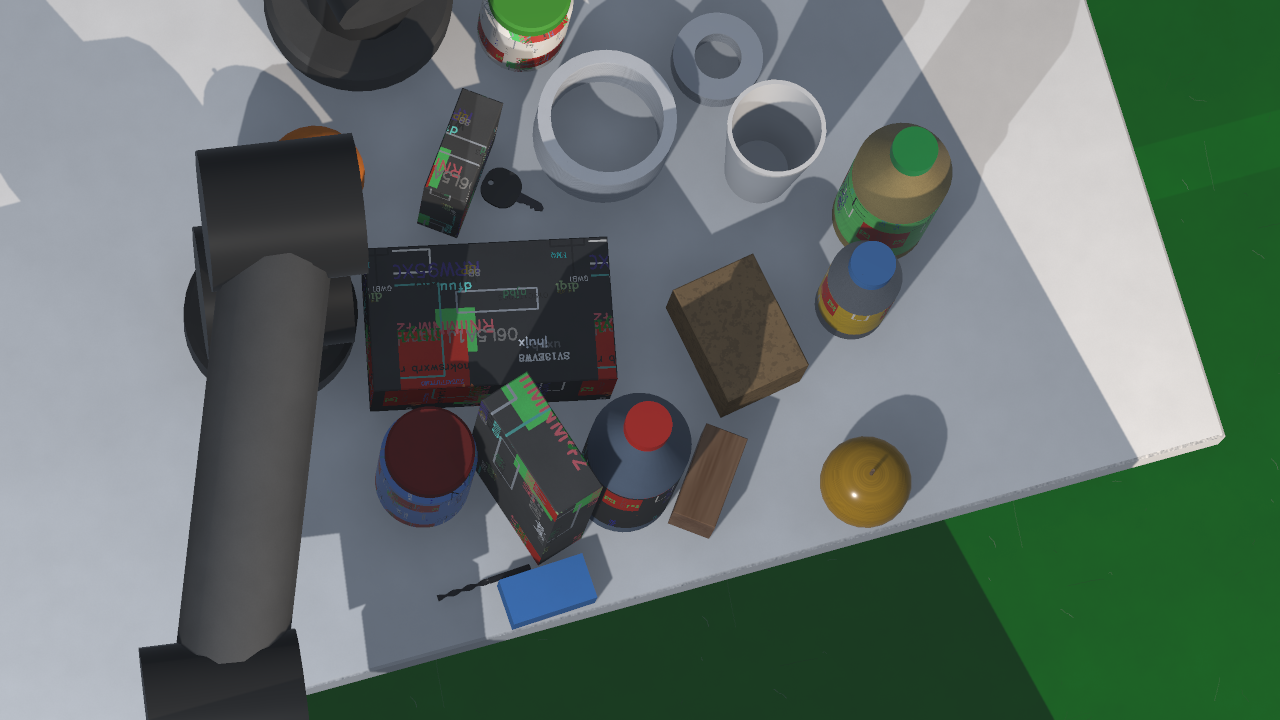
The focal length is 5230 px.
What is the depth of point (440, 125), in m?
3.54
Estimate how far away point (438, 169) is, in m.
3.43
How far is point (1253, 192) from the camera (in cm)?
422.1
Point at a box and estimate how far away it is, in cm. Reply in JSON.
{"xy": [534, 468], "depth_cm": 330.8}
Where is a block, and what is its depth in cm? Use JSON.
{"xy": [547, 591], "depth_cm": 345.0}
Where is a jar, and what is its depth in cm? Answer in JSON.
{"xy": [426, 467], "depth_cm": 337.3}
